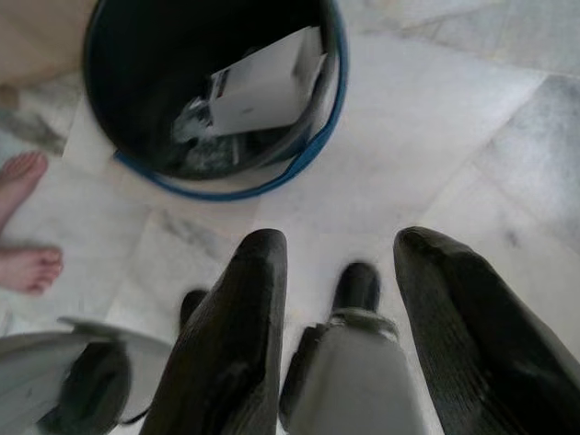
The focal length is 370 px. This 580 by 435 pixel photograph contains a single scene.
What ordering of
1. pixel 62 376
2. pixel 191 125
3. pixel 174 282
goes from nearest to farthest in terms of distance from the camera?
pixel 62 376 < pixel 191 125 < pixel 174 282

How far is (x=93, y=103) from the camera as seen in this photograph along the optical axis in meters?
0.401

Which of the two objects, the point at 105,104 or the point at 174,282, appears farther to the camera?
the point at 174,282

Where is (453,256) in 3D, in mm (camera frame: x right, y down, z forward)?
(32, 8, 73)

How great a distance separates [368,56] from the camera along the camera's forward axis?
0.631 metres

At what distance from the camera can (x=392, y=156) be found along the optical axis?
63.2 centimetres

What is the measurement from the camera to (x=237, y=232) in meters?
0.684

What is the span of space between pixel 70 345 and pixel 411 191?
1.730ft

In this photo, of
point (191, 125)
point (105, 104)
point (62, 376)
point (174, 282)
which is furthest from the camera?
point (174, 282)

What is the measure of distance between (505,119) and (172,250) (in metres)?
0.624

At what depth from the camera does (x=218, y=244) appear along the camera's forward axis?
68.4 centimetres

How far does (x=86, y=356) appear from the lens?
31.4 centimetres

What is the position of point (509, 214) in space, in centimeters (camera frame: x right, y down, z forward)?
(36.4, -0.5, 61.6)

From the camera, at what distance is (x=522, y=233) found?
2.016 feet

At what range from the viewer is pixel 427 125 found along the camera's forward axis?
62.4 centimetres

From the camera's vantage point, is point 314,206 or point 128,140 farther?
point 314,206

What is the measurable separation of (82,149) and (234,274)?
777 mm

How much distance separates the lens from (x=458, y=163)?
2.037ft

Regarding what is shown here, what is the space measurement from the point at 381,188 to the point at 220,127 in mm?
285

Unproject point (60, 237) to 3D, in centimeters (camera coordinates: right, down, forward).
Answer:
(-46.3, 4.1, 74.8)

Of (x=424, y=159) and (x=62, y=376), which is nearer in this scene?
(x=62, y=376)

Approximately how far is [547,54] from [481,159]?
19.2cm

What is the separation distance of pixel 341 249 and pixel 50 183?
596mm
